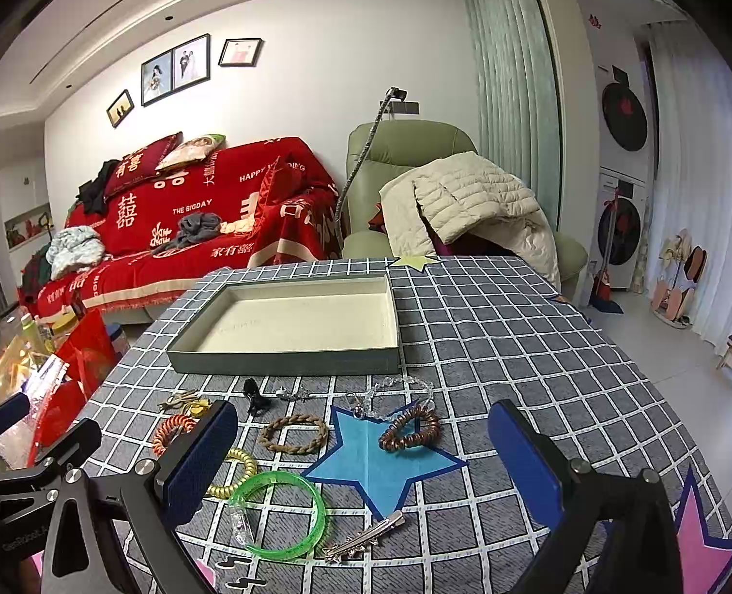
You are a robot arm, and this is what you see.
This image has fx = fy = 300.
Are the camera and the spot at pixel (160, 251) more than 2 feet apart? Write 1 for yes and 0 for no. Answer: 1
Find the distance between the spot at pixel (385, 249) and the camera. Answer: 2.9 feet.
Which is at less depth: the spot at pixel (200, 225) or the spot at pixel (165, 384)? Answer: The spot at pixel (165, 384).
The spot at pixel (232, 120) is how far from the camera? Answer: 5.5 feet.
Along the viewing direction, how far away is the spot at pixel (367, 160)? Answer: 4.5 feet.
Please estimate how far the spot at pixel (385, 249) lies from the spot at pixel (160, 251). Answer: 4.2 feet.
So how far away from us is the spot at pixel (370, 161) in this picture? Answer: 4.5 feet.
